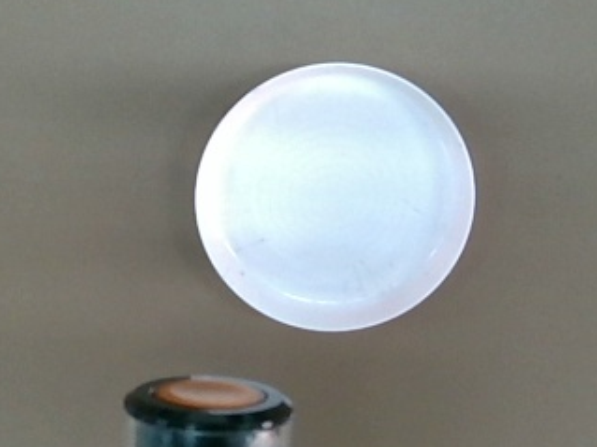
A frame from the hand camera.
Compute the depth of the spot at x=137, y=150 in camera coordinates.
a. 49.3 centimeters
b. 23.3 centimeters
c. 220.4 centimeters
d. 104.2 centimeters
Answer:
a
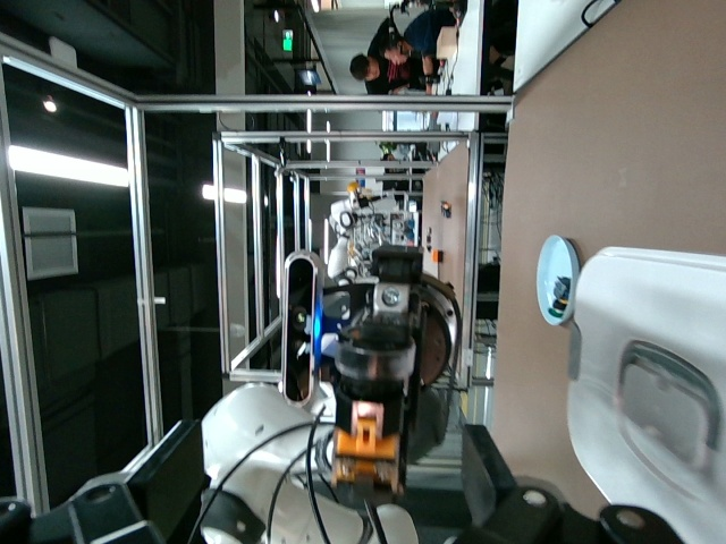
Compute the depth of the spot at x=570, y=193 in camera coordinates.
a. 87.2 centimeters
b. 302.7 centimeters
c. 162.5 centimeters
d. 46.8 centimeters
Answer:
a
